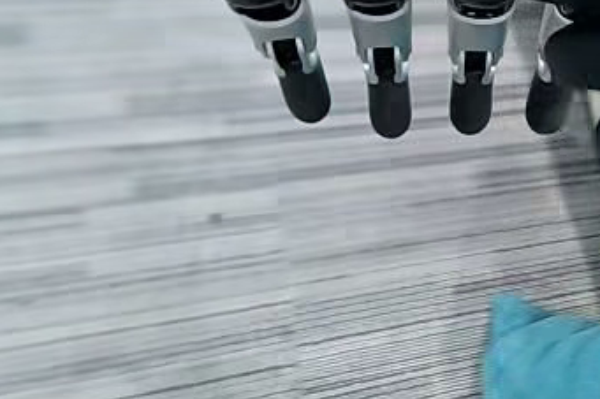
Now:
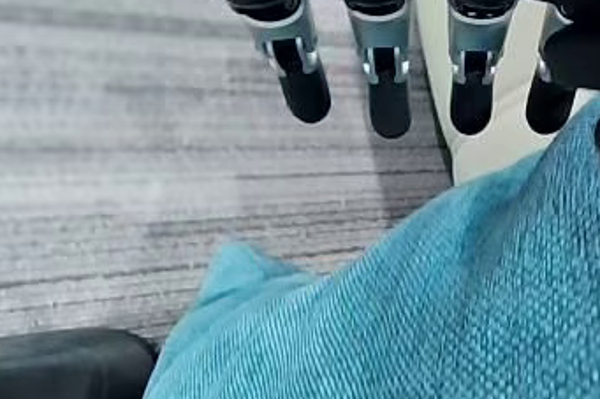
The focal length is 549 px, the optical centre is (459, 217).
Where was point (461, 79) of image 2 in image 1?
on the gripper
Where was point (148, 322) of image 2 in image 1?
[465, 339]
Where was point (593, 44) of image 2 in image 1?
on the gripper
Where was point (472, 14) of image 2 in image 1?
on the gripper
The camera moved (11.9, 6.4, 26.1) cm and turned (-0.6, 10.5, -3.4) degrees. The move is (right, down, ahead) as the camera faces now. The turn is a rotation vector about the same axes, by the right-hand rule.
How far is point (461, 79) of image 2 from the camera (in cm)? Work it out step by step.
In image 1: it moves with the camera, so can't triangulate
Depth by eye: about 18.7 cm
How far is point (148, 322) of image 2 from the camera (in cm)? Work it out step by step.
In image 1: (465, 339)
Lens distortion: small
Corrected for the turn = (465, 339) rotated by (0.6, -10.5, 3.4) degrees = (356, 332)
Disparity in x = 356 - 148 = 208 px
Pixels from centre = 356 - 459 = -103 px
Depth = (focal length * move right - pixels from centre * move ahead) / disparity = (549 * 11.9 - (-103) * 26.1) / 208 = (6533.1 - (-2688.3)) / 208 = 9221.4 / 208 = 44.3 cm
